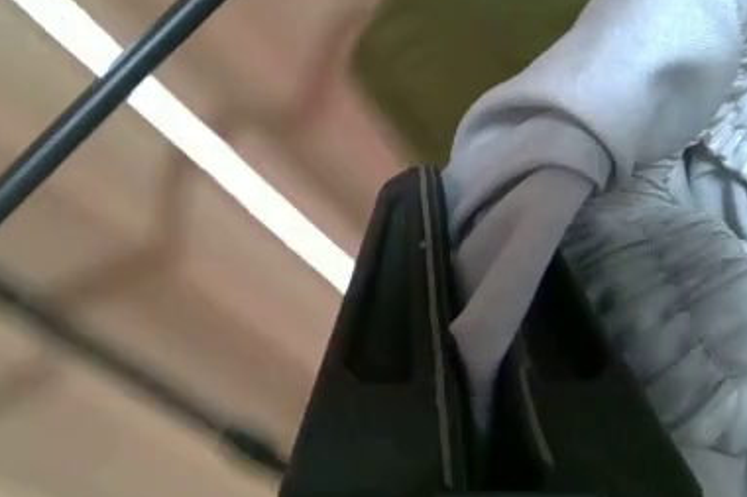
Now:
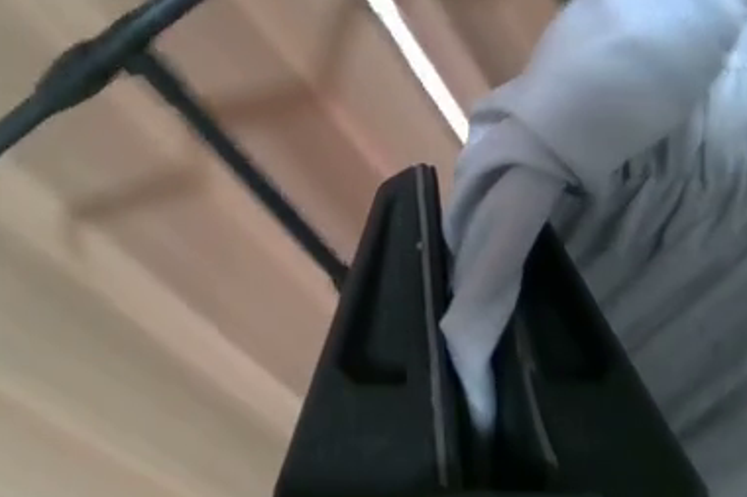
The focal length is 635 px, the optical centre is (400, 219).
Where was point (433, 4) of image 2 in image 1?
[260, 150]
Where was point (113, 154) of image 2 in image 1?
out of view
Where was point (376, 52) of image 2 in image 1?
[215, 205]
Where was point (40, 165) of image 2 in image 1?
out of view
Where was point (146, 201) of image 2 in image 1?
out of view
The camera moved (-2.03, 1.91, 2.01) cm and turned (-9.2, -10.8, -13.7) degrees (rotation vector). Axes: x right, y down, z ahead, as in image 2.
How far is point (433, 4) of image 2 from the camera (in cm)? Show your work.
In image 1: (260, 150)
Lens distortion: small
Without the rotation = (260, 150) rotated by (9.2, 10.8, 13.7) degrees = (411, 30)
Shift in y = 30 − 4 = 26 px
Pixels from centre = 30 − 219 = -189 px
Depth = (focal length × move down − pixels from centre × move ahead) ÷ shift = (635 × 1.91 − (-189) × 2.01) ÷ 26 = (1212.85 − (-379.89)) ÷ 26 = 1592.74 ÷ 26 = 61.3 cm
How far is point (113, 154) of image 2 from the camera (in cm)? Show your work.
In image 1: out of view, so can't triangulate
Depth ≈ 65.8 cm
